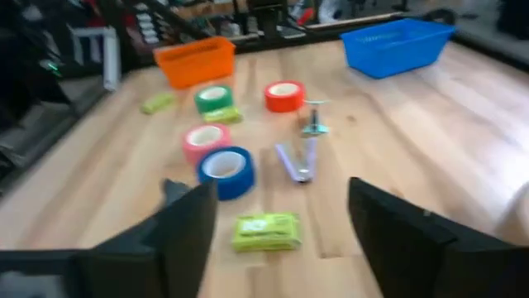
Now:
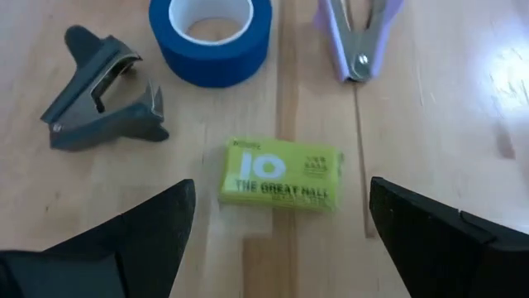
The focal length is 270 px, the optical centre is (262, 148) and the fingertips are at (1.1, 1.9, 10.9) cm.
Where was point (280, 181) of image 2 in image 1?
[263, 230]
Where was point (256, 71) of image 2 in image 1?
[250, 187]
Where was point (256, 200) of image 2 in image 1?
[252, 244]
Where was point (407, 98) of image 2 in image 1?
[334, 186]
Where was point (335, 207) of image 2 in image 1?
[295, 239]
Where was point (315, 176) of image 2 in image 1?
[281, 225]
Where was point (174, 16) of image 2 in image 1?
[207, 169]
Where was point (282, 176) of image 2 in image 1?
[264, 228]
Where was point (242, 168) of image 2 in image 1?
[244, 228]
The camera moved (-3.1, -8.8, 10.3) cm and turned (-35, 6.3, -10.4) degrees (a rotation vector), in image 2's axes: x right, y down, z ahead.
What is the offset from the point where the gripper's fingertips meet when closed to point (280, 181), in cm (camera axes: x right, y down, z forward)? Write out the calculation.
Match in image 1: (263, 230)
Lens distortion: small
Corrected for the turn = (263, 230) rotated by (35, -6.3, 10.4) degrees = (233, 56)
Disparity in y = 56 - 181 = -125 px
Pixels from centre = 56 - 148 = -92 px
Depth = (focal length * move down - pixels from centre * move ahead) / disparity = (270 * (-8.8) - (-92) * 10.3) / (-125) = (-2376 - (-947.6)) / (-125) = -1428.4 / (-125) = 11.4 cm
Right of the camera = (x - centre x) * depth / focal length = (280 - 262) * 11.4 / 270 = 0.8 cm
Down from the camera = (y - centre y) * depth / focal length = (181 - 148) * 11.4 / 270 = 1.4 cm
Offset = (right, down, depth) - fingertips = (0.8, 1.4, 11.4) - (1.1, 1.9, 10.9) = (-0.3, -0.5, 0.5) cm
Between the fingers? maybe
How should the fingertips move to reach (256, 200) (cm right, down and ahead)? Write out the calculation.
Match in image 1: (252, 244)
Lens distortion: small
Corrected for the turn = (252, 244) rotated by (35, -6.3, 10.4) degrees = (220, 68)
Disparity in y = 68 - 200 = -132 px
Pixels from centre = 68 - 148 = -80 px
Depth = (focal length * move down - pixels from centre * move ahead) / disparity = (270 * (-8.8) - (-80) * 10.3) / (-132) = (-2376 - (-824)) / (-132) = -1552 / (-132) = 11.8 cm
Right of the camera = (x - centre x) * depth / focal length = (256 - 262) * 11.8 / 270 = -0.3 cm
Down from the camera = (y - centre y) * depth / focal length = (200 - 148) * 11.8 / 270 = 2.3 cm
Offset = (right, down, depth) - fingertips = (-0.3, 2.3, 11.8) - (1.1, 1.9, 10.9) = (-1.4, 0.4, 0.9) cm
Between the fingers? maybe
